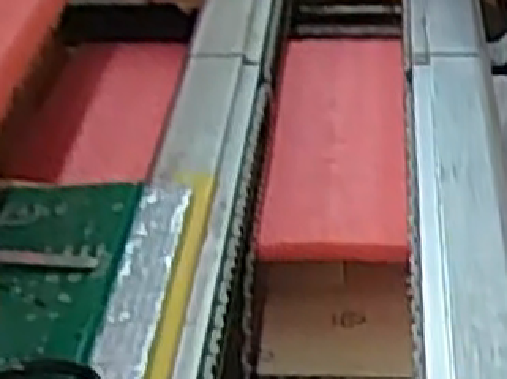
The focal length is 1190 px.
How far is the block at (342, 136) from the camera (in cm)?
81.4
